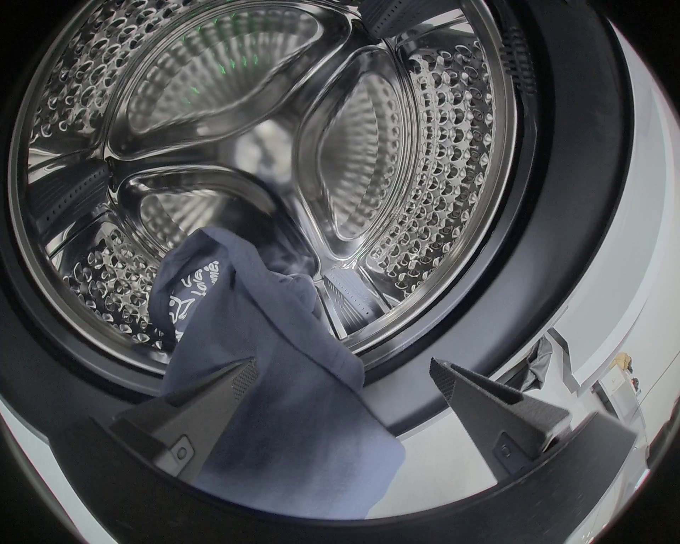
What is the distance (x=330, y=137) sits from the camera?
22.7 centimetres

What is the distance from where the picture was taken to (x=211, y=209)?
229 millimetres

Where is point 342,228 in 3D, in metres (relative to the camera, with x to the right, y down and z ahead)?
(0.005, -0.080, 0.341)

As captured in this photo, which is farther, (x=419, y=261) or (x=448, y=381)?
(x=419, y=261)

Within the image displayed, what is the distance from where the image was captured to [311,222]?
29.5 cm

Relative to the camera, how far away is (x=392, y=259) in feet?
1.061

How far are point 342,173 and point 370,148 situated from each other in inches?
3.20

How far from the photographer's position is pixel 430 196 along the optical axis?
0.273m

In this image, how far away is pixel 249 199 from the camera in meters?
0.239

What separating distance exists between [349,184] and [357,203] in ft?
0.140

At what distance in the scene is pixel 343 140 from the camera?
0.242 meters

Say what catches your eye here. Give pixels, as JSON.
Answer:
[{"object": "blue garment", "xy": [283, 424]}]

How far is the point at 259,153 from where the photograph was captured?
204 mm

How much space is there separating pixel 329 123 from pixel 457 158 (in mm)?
187

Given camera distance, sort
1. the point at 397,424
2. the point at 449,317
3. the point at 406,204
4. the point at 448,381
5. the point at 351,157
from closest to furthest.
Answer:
the point at 448,381
the point at 397,424
the point at 449,317
the point at 351,157
the point at 406,204

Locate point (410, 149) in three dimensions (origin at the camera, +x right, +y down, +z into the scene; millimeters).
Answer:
(129, -221, 281)

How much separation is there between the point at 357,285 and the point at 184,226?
29.2cm

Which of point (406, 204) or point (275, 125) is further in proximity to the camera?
point (406, 204)
